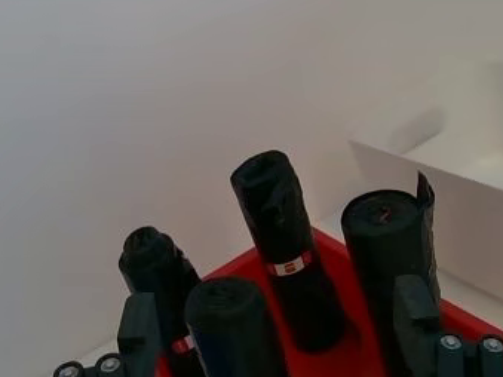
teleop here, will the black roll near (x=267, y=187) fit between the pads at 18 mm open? No
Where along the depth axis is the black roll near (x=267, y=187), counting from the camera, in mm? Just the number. 394
